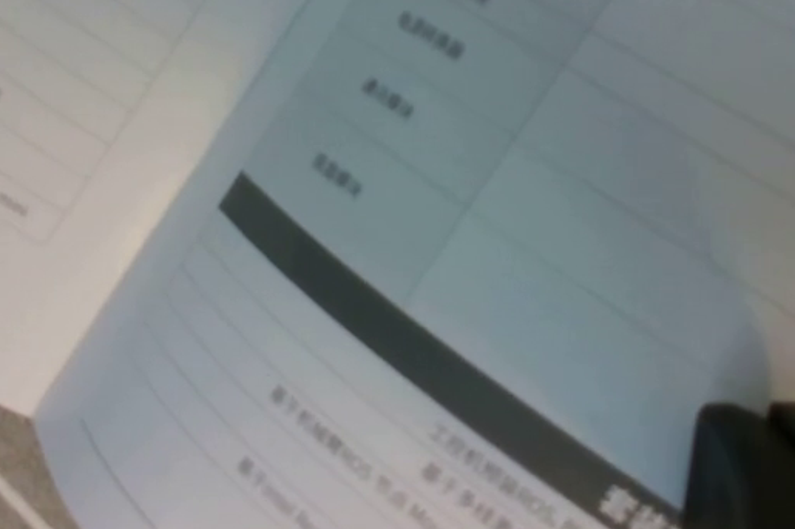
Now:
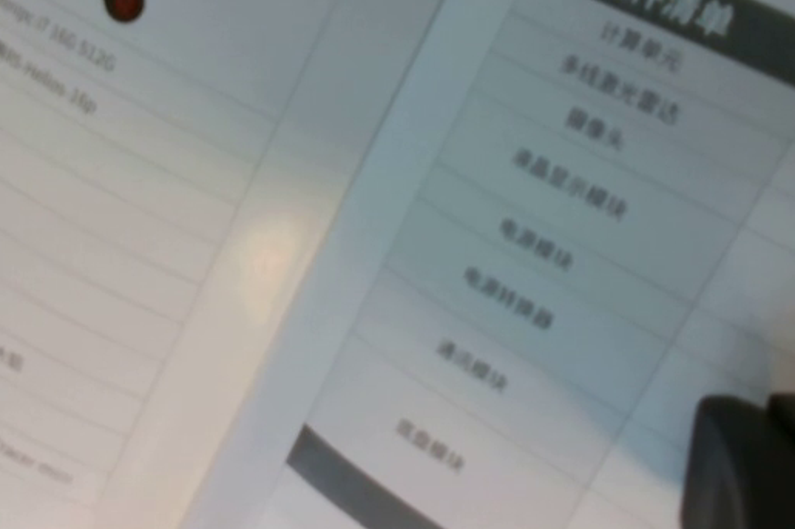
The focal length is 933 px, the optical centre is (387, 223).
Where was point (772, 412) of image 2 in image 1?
on the gripper
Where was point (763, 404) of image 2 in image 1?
on the gripper
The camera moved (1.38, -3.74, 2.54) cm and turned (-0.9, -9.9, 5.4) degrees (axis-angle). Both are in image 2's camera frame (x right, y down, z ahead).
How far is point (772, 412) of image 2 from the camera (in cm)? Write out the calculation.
In image 1: it moves with the camera, so can't triangulate
Depth by eye ≈ 11.1 cm
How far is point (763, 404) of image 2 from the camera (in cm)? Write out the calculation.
In image 1: it moves with the camera, so can't triangulate
Depth by eye ≈ 11.1 cm
